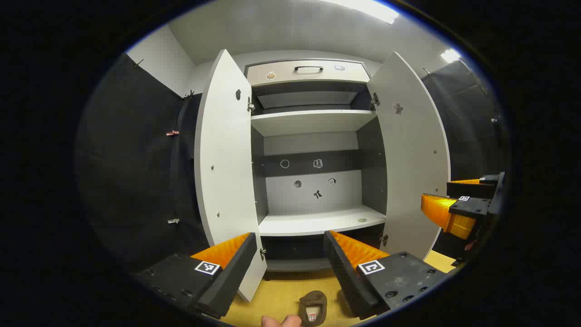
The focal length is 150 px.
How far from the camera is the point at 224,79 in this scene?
0.276m

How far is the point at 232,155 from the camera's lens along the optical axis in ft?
1.107

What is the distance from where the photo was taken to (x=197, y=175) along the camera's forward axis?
0.206 meters

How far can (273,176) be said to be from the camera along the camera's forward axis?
747 mm

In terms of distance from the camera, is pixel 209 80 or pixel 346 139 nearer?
pixel 209 80

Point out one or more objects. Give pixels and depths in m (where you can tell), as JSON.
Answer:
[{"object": "open-doored cabinet", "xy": [313, 122], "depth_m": 0.582}, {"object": "shoe", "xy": [313, 309]}]

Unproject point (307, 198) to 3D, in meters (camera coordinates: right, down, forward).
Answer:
(0.092, 0.196, 0.736)

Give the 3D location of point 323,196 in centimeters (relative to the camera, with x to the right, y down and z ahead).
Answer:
(17.6, 18.4, 73.3)

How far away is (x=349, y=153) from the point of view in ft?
2.415

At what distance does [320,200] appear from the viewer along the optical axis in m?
0.733

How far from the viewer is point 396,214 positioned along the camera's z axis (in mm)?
348

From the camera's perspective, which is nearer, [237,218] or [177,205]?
[237,218]

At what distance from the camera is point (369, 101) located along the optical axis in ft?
1.562

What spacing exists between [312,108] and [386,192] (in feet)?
2.016

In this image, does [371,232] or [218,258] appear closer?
[218,258]

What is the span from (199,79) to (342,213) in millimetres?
1813

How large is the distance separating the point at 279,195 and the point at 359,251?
0.671 metres

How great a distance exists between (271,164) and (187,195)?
69.0 cm
